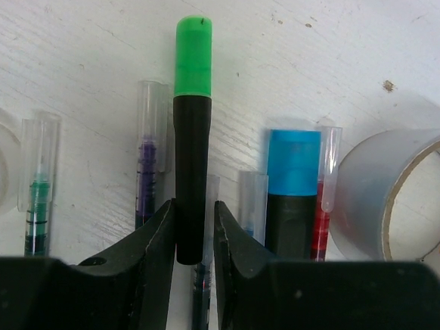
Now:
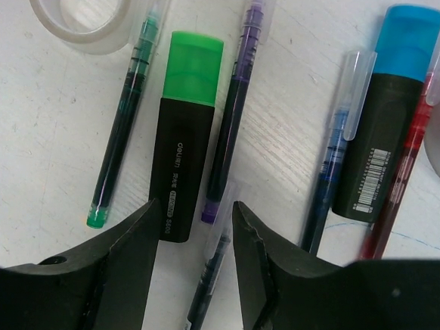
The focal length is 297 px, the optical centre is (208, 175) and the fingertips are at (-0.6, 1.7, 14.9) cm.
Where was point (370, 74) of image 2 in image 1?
[266, 195]
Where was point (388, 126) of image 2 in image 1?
[292, 240]
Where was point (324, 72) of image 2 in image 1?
[226, 190]
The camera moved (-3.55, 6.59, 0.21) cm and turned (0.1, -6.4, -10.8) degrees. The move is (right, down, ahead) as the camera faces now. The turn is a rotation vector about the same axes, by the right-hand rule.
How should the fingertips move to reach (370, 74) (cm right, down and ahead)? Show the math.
Match in image 1: (266, 195)
Lens distortion: small
Corrected for the turn = (266, 195) rotated by (-0.1, 6.4, 10.8) degrees = (296, 210)
Shift in y = 210 − 74 = 136 px
Pixels from centre = 210 − 175 = 35 px
Depth = (focal length × move down − pixels from centre × move ahead) / shift = (297 × 6.59 − 35 × 0.21) / 136 = (1957.23 − 7.35) / 136 = 1949.88 / 136 = 14.3 cm
Right of the camera = (x − centre x) × depth / focal length = (370 − 208) × 14.3 / 297 = 7.8 cm
Down from the camera = (y − centre y) × depth / focal length = (74 − 175) × 14.3 / 297 = -4.9 cm
From the fingertips = (right, down, depth) − fingertips = (7.8, -4.9, 14.3) − (-0.6, 1.7, 14.9) = (8.4, -6.6, -0.6) cm
Between the fingers? no
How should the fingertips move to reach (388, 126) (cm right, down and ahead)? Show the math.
Match in image 1: (292, 240)
Lens distortion: small
Corrected for the turn = (292, 240) rotated by (-0.1, 6.4, 10.8) degrees = (314, 261)
Shift in y = 261 − 126 = 135 px
Pixels from centre = 261 − 175 = 86 px
Depth = (focal length × move down − pixels from centre × move ahead) / shift = (297 × 6.59 − 86 × 0.21) / 135 = (1957.23 − 18.06) / 135 = 1939.17 / 135 = 14.4 cm
Right of the camera ≈ 8.9 cm
Down from the camera ≈ -2.4 cm
From the fingertips = (right, down, depth) − fingertips = (8.9, -2.4, 14.4) − (-0.6, 1.7, 14.9) = (9.5, -4.1, -0.5) cm
Between the fingers? no
